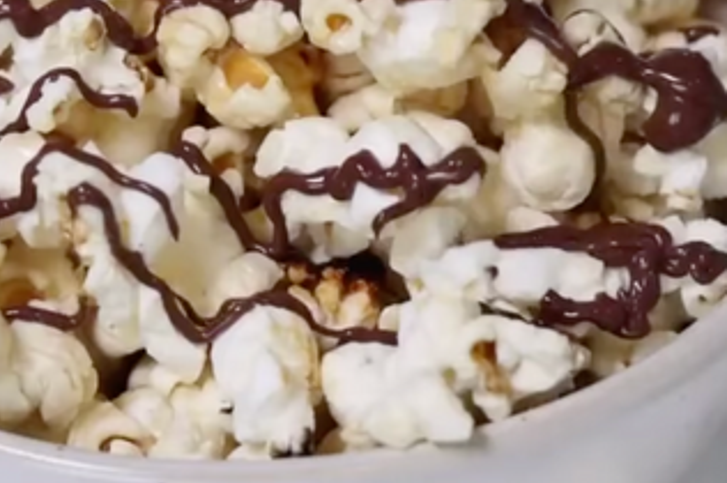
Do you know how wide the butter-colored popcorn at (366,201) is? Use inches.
around 0.8 inches

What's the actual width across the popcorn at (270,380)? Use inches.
around 0.6 inches

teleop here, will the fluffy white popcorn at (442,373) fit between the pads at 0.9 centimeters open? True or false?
false

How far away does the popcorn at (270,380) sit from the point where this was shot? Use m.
around 0.423 meters

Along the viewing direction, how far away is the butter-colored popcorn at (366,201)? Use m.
around 0.438 meters

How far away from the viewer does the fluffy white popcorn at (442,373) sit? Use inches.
around 16.5 inches

